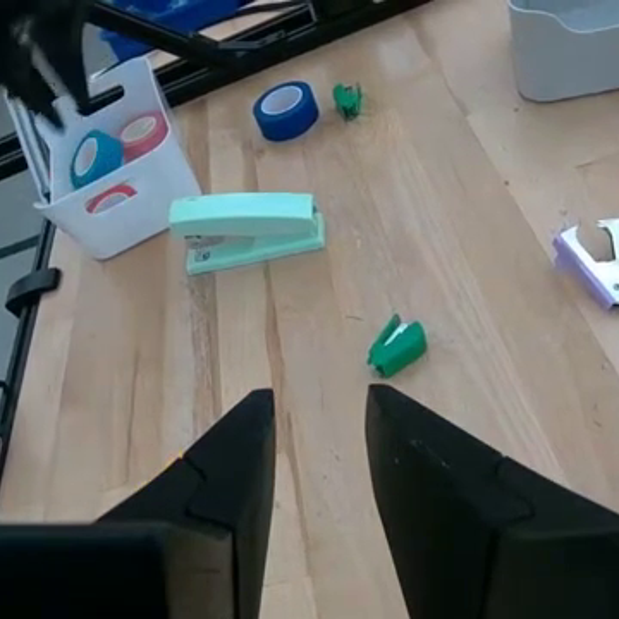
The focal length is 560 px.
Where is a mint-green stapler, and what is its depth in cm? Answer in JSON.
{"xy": [245, 229], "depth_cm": 42.6}
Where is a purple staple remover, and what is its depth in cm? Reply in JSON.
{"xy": [611, 281], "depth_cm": 32.0}
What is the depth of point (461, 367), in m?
0.337
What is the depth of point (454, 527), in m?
0.067
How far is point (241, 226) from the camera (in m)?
0.425
